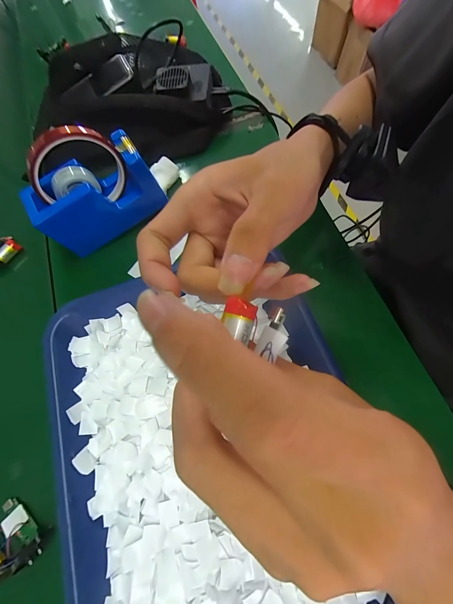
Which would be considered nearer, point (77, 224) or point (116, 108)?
point (77, 224)

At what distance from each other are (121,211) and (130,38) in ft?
1.037

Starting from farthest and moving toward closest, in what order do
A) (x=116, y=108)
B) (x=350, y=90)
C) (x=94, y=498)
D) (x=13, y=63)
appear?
1. (x=13, y=63)
2. (x=116, y=108)
3. (x=350, y=90)
4. (x=94, y=498)

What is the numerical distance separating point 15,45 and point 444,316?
3.365 feet

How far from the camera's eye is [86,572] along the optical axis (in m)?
0.193

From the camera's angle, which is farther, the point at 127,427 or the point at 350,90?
the point at 350,90

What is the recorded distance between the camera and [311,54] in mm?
1789

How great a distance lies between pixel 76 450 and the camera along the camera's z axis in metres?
0.225

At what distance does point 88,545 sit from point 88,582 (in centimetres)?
2.1

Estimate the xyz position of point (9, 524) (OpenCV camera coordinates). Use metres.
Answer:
(-0.191, 0.195, 0.229)

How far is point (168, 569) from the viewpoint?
0.651ft

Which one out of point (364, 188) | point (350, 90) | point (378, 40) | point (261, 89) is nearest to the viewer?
point (364, 188)

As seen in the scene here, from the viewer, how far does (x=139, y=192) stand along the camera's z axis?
0.957 feet

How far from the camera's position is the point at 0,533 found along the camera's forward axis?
0.229 metres

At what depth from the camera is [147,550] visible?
203 mm

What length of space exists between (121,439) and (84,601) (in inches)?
4.01

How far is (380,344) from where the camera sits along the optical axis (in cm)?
28.7

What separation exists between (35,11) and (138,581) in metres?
0.992

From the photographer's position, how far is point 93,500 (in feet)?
0.714

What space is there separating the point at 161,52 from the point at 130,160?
31.9 cm

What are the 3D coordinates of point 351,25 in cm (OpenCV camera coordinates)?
(66.3, -146.4, 138.2)

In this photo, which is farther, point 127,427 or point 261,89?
point 261,89

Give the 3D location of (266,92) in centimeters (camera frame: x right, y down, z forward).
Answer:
(24.6, -129.7, 161.6)
